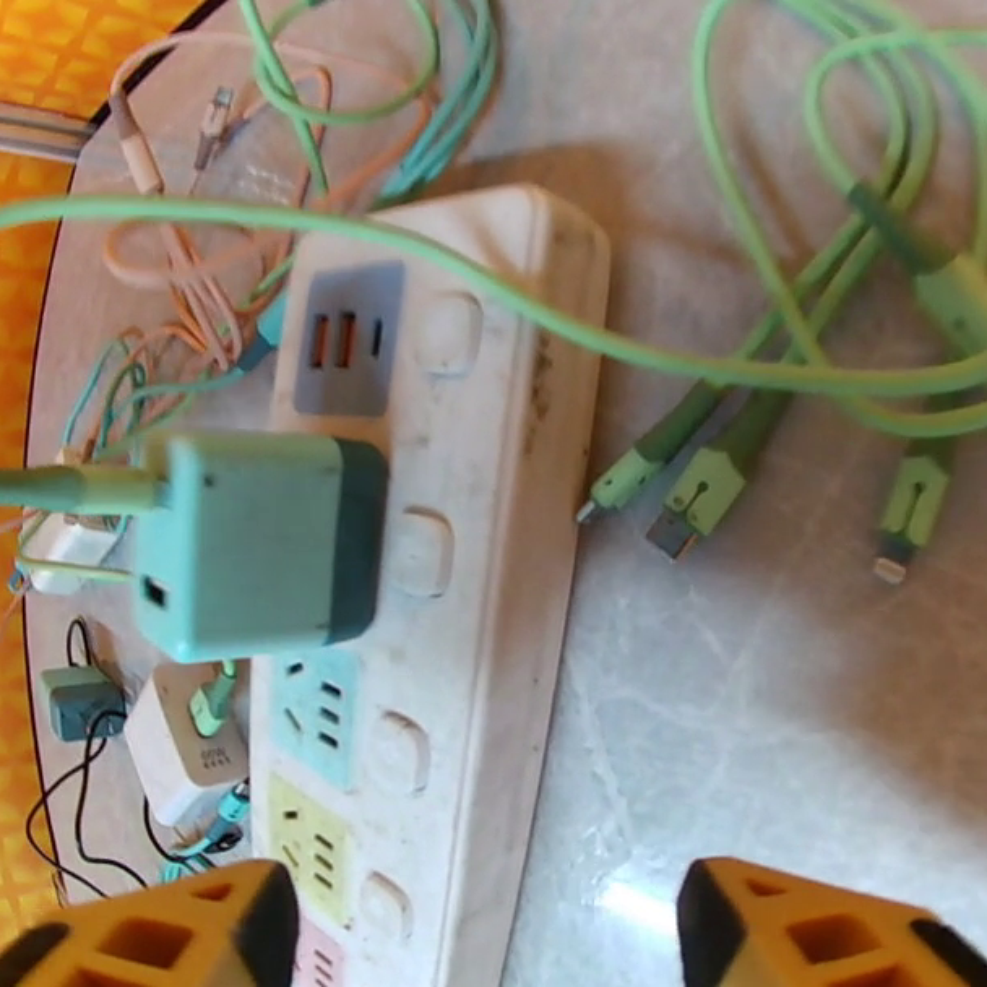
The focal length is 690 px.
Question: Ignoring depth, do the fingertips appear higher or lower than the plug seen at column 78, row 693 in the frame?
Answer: lower

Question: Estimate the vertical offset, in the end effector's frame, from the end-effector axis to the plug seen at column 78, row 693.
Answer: 0.127 m down

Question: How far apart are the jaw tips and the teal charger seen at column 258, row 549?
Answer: 0.068 m

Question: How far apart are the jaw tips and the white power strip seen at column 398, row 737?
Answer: 0.050 m

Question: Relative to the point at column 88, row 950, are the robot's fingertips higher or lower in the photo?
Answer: higher

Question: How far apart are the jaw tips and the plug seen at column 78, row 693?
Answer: 0.301 m

